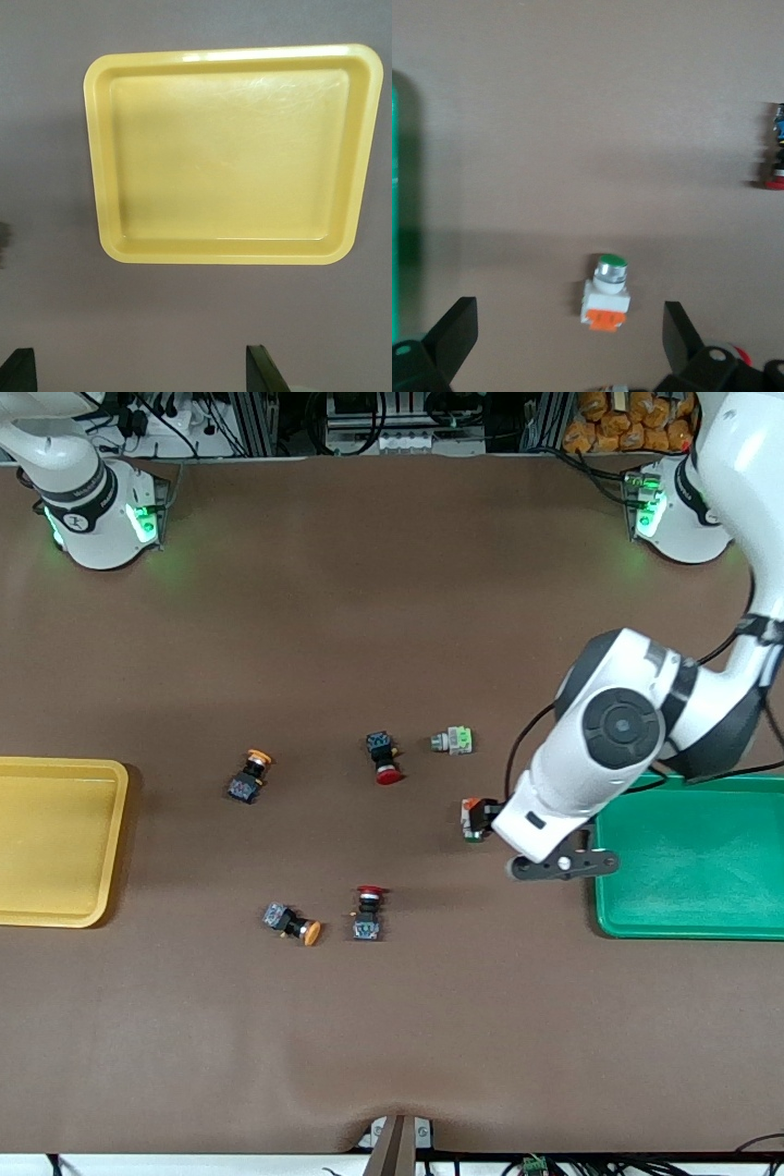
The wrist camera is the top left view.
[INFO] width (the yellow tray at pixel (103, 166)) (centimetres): 33
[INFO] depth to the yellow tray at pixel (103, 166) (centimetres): 45
